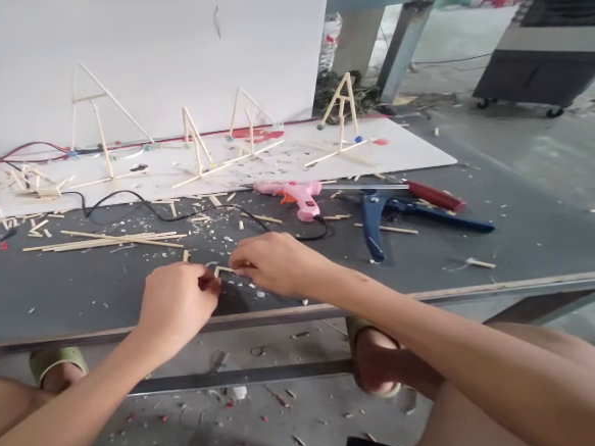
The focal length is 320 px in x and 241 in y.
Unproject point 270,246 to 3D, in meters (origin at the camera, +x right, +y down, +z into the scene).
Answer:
(-0.029, 0.032, 0.331)

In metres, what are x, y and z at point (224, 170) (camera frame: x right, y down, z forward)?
(-0.136, -0.128, 0.593)

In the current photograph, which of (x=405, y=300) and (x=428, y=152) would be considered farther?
(x=428, y=152)

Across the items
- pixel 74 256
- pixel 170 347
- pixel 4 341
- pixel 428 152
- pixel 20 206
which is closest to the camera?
pixel 170 347

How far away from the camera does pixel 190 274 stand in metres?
0.305

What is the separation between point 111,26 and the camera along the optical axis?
1.869ft

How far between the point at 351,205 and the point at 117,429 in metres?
0.978

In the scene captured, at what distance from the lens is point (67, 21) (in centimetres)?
54.8

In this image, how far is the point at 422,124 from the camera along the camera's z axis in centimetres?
80.7

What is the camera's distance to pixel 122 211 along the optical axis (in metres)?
0.484

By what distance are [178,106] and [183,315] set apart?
2.024 ft

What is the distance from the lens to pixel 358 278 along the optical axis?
12.88 inches

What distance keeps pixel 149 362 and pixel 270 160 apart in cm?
50.2

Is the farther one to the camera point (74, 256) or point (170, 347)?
point (74, 256)

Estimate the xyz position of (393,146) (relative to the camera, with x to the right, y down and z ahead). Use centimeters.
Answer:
(16.5, -19.0, 69.6)

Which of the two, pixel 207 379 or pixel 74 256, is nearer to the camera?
pixel 74 256

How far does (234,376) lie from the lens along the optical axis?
708 millimetres

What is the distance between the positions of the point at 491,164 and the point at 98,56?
801mm

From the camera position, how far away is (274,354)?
3.347 ft

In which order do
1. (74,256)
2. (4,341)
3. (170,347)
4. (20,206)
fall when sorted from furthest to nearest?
1. (20,206)
2. (74,256)
3. (4,341)
4. (170,347)

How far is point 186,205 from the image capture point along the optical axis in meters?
0.509

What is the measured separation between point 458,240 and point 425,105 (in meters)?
3.074

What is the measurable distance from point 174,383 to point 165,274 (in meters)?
0.584
